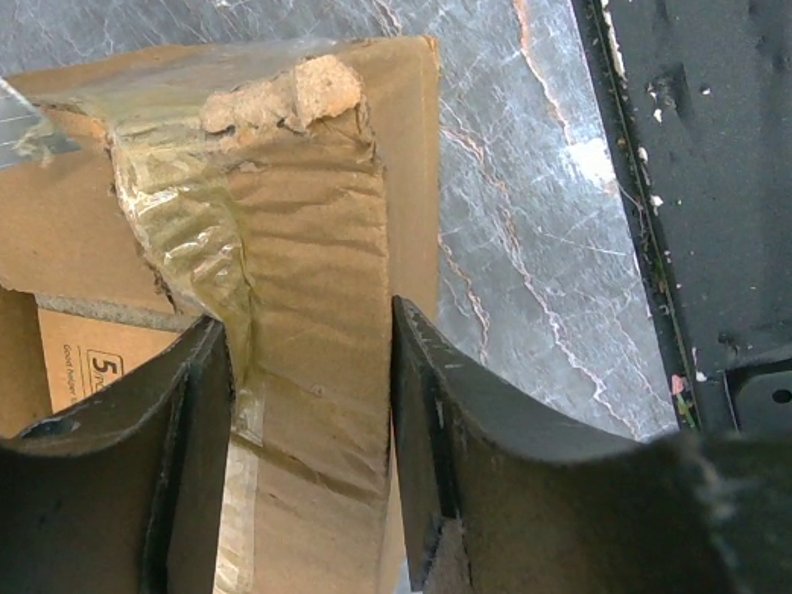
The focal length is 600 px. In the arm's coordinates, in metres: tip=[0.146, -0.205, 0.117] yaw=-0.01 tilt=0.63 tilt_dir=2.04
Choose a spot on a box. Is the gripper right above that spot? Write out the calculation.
Box: pixel (248, 187)
Spot straight below the gripper: (313, 310)
Error right in the image: about -0.003 m
Error up in the image: about 0.038 m
Image right, in the arm's axes = (cos(yaw), sin(yaw)) = (cos(-0.01), sin(-0.01)) = (1.000, -0.010)
Image up, in the arm's axes = (-sin(yaw), cos(yaw)) = (0.010, 1.000)
Move = error right * image right + error up * image up = -0.003 * (1.000, -0.010) + 0.038 * (0.010, 1.000) = (-0.003, 0.038) m
Target = tip + move = (0.146, -0.205) + (-0.003, 0.038) = (0.143, -0.167) m
Length of the move = sqrt((-0.003)^2 + 0.038^2) = 0.038 m
Lined up (within 0.02 m)? 0.038 >= 0.02, so no
